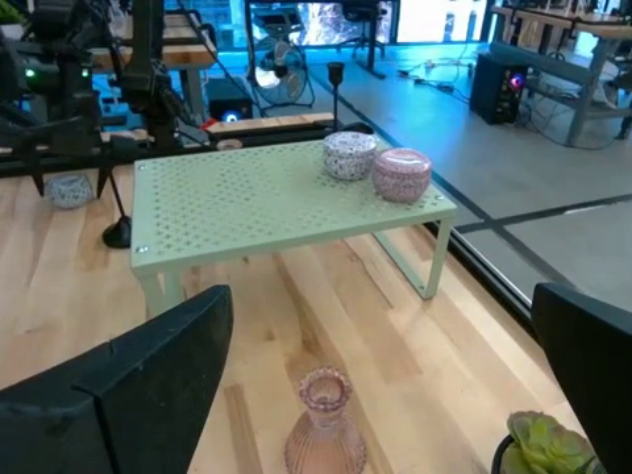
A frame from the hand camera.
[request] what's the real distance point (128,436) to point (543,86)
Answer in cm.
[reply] I get 376.8 cm.
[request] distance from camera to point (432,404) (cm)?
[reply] Estimated at 40.2 cm.
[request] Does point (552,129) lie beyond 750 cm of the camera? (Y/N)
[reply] N
